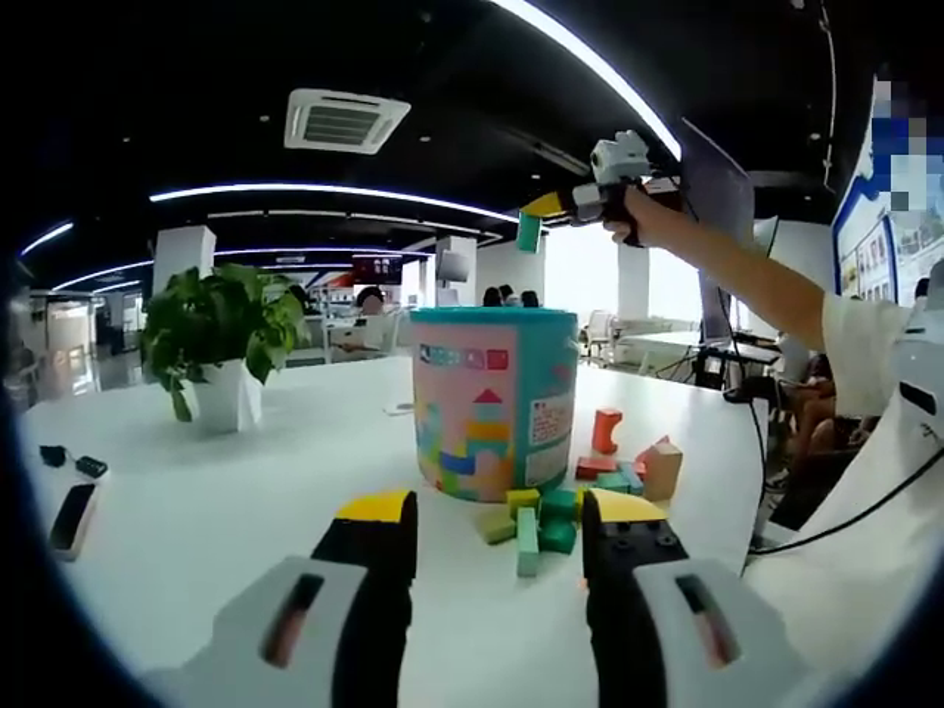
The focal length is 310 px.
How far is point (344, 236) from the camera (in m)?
5.96
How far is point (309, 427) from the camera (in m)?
0.48
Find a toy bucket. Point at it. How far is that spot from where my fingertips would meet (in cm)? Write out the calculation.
Where the fingertips would meet: at (485, 479), depth ≈ 12.4 cm
Toy bucket: at (493, 368), depth ≈ 28.4 cm
Ahead = object depth − fingertip depth = 28.4 − 12.4 = 16.0 cm
Right of the fingertips ≈ 0.4 cm
Down from the fingertips ≈ -4.2 cm
Total distance = √(ahead² + right² + down²) = √(16.0² + 0.4² + (-4.2)²) = 16.5 cm
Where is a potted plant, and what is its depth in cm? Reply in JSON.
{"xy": [224, 328], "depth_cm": 33.7}
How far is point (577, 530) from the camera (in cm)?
25.9
